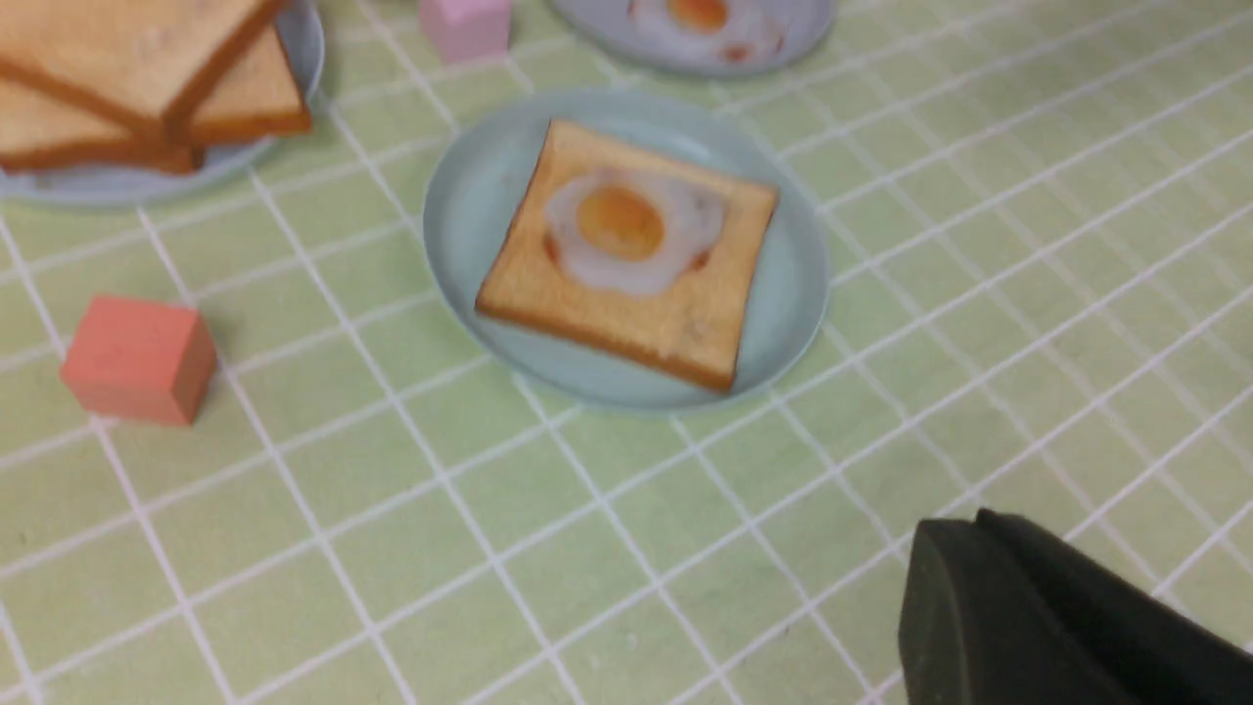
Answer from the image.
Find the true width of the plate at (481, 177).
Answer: Around 7.3 in
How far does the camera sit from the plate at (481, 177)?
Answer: Around 16.5 in
